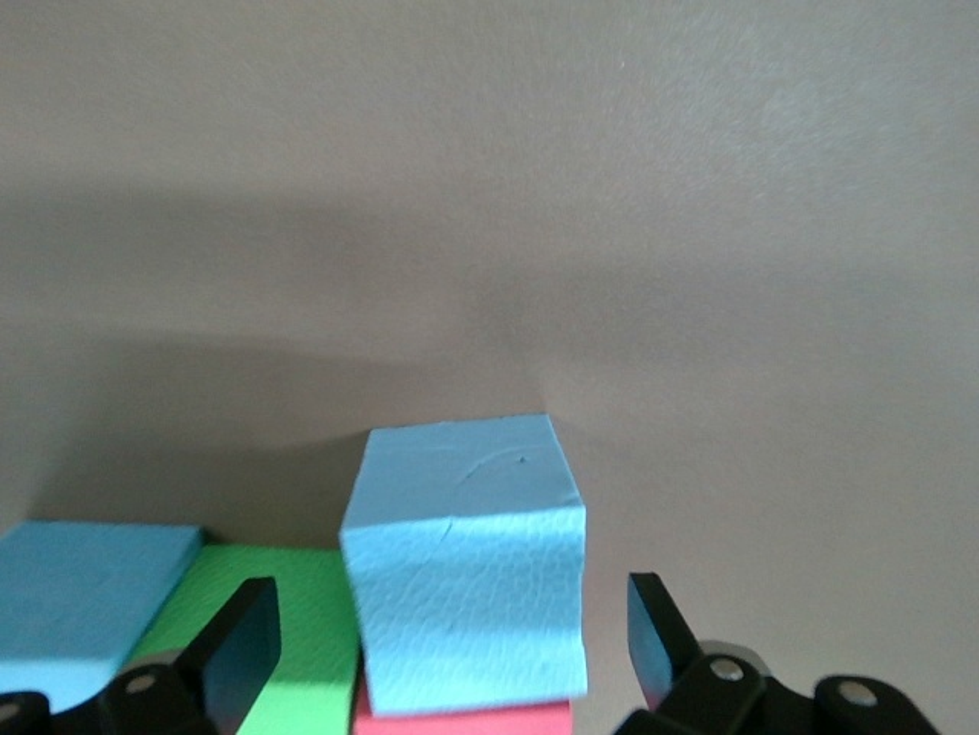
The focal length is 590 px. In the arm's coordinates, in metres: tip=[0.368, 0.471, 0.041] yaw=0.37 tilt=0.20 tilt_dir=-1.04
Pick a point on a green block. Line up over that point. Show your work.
Green block: at (308, 695)
Spot straight below the gripper: (454, 585)
Gap right in the picture ≈ -0.039 m
Gap up in the picture ≈ -0.023 m
Picture right, in the arm's axes = (cos(yaw), sin(yaw)) = (cos(0.37), sin(0.37)) = (0.932, 0.362)
Picture up, in the arm's axes = (-sin(yaw), cos(yaw)) = (-0.362, 0.932)
Move = gap right × picture right + gap up × picture up = -0.039 × (0.932, 0.362) + (-0.023) × (-0.362, 0.932) = (-0.028, -0.036) m
Target = tip + move = (0.368, 0.471) + (-0.028, -0.036) = (0.340, 0.435) m
Length of the move = √((-0.028)² + (-0.036)²) = 0.046 m
Lined up already (within 0.02 m)? 0.046 ≥ 0.02, so no
